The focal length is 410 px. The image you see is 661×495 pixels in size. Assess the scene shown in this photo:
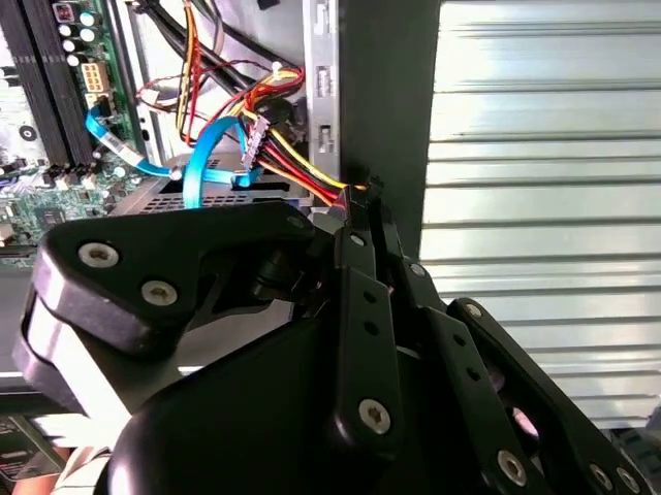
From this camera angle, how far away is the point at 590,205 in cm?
37.0

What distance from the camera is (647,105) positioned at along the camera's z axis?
327 mm

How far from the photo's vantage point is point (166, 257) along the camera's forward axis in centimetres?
7.9

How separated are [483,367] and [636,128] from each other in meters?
0.35

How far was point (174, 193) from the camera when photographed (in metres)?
0.25

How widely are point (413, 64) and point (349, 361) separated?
0.12 m

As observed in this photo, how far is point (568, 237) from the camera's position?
15.19 inches

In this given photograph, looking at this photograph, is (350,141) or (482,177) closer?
(350,141)

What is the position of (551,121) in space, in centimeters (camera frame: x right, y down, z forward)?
(18.2, -10.2, 33.2)

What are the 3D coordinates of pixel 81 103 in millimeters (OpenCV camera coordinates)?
(-181, -104, 296)

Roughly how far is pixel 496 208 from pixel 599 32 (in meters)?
0.15

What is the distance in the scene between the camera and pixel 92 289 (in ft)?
0.21

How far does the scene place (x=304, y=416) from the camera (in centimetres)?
6.8

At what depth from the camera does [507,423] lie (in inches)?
3.02

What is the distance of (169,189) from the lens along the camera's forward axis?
257 millimetres

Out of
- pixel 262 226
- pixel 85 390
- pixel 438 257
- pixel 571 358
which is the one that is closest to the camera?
pixel 85 390

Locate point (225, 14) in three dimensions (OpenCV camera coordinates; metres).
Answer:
(-0.073, -0.164, 0.287)

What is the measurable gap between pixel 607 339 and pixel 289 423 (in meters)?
0.50

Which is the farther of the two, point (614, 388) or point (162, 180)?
point (614, 388)

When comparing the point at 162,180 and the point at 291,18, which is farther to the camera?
the point at 291,18

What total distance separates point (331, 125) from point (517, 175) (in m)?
0.25

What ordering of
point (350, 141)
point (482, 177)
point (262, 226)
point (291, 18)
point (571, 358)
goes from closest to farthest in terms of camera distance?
point (262, 226), point (350, 141), point (291, 18), point (482, 177), point (571, 358)

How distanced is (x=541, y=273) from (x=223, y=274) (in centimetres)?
38.8
